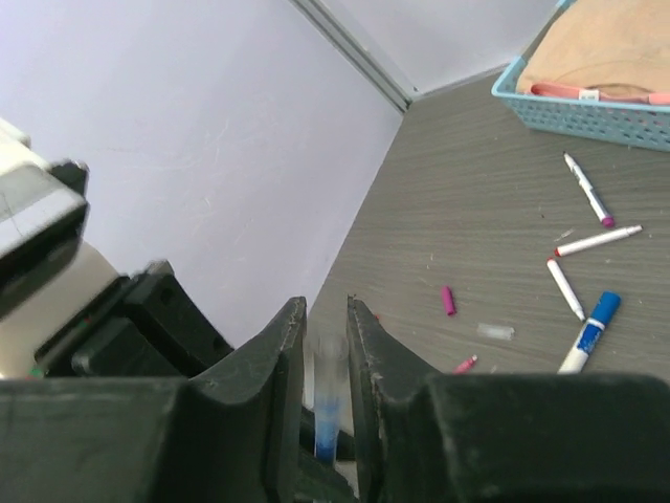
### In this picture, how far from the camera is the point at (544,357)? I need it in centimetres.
~41 cm

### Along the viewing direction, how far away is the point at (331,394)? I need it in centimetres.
~14 cm

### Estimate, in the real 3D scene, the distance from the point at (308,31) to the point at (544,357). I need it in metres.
~0.73 m

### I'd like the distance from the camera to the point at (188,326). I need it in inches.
~7 in

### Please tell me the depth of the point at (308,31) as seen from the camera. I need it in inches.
~32 in

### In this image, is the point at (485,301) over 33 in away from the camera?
no

